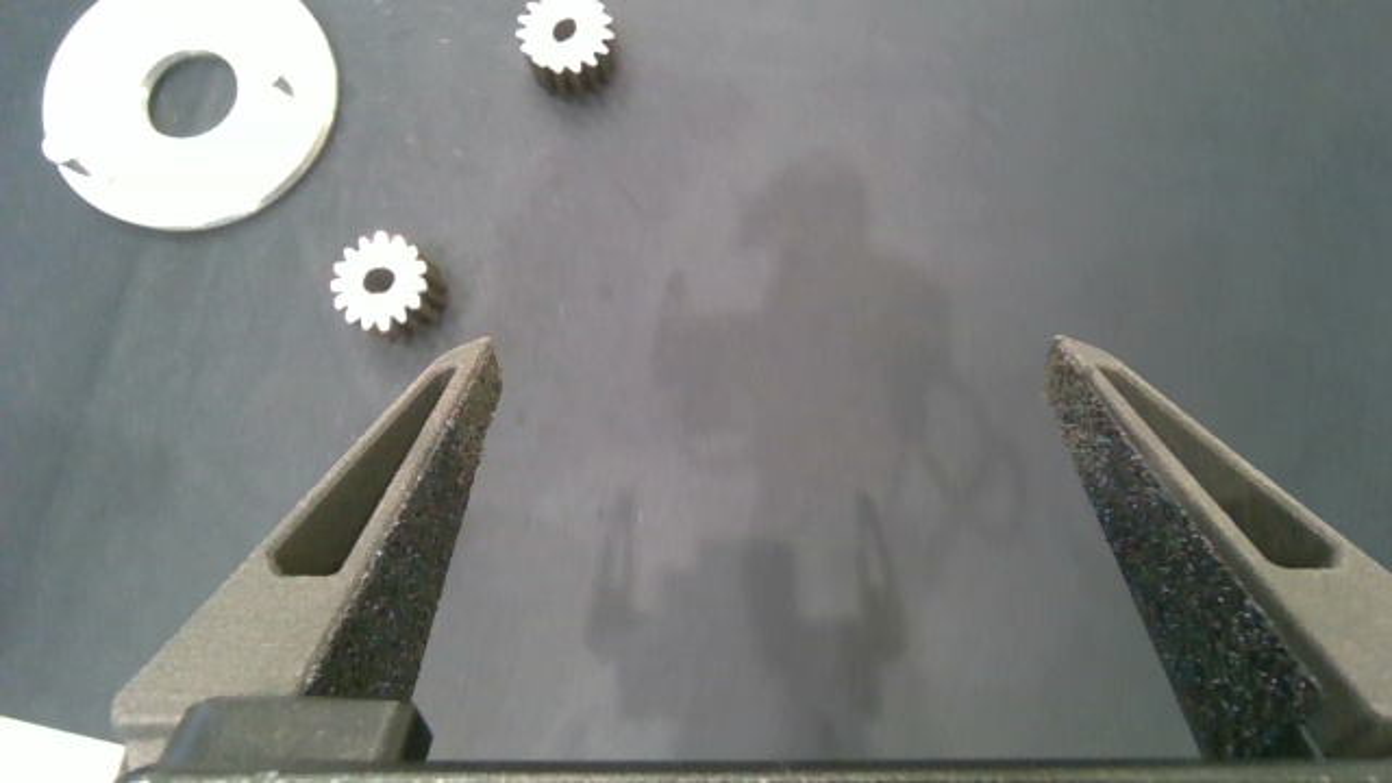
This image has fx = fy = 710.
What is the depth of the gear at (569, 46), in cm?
33.2
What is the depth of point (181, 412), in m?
0.320
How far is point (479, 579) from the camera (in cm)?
30.3
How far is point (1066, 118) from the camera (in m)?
0.339
